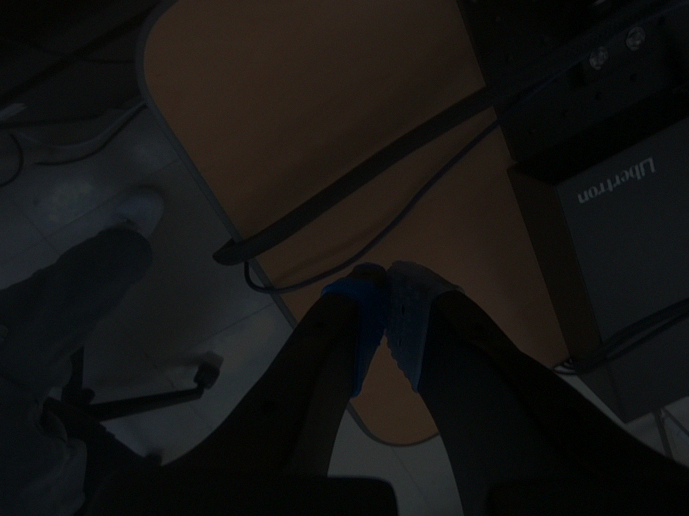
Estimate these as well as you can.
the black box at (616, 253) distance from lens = 31.8 cm
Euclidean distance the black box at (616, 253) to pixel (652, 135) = 8.6 cm
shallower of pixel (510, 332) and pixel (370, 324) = Pixel (370, 324)
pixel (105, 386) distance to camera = 121.6 cm
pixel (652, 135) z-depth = 28.9 cm
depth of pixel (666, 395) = 37.8 cm
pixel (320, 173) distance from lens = 34.8 cm
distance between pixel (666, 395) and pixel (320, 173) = 36.7 cm
